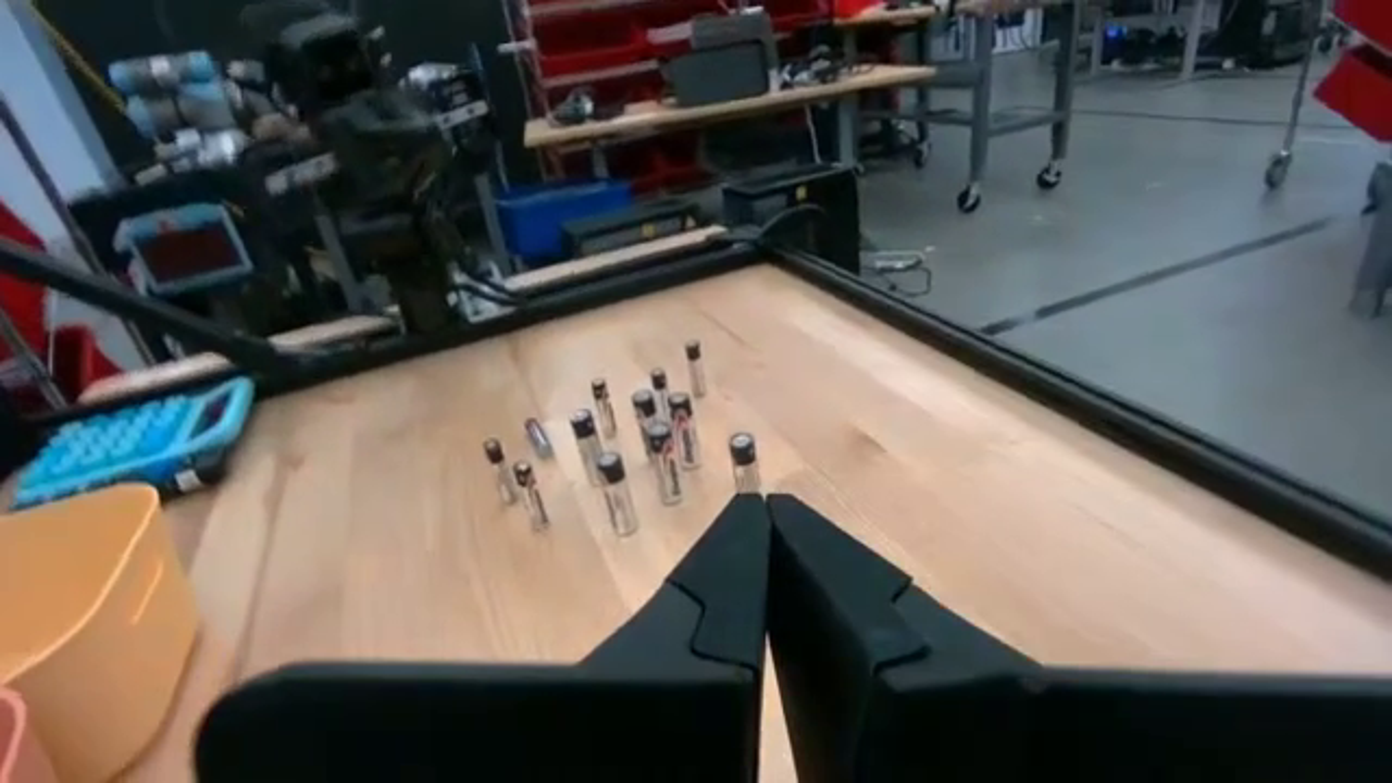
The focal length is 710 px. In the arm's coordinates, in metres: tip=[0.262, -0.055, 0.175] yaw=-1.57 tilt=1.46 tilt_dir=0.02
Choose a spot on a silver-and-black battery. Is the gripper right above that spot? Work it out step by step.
Silver-and-black battery: pixel (612, 464)
Where the gripper would land: below the picture
Error right in the picture: about -0.079 m
Error up in the picture: about 0.227 m
Picture right, in the arm's axes = (cos(yaw), sin(yaw)) = (cos(-1.57), sin(-1.57)) = (0.001, -1.000)
Picture up, in the arm's axes = (-sin(yaw), cos(yaw)) = (1.000, 0.001)
Move = error right * picture right + error up * picture up = -0.079 * (0.001, -1.000) + 0.227 * (1.000, 0.001) = (0.227, 0.079) m
New position = tip + move = (0.262, -0.055) + (0.227, 0.079) = (0.489, 0.024) m
Distance to move = sqrt(0.227^2 + 0.079^2) = 0.240 m
Lined up (within 0.02 m)? 0.240 >= 0.02, so no
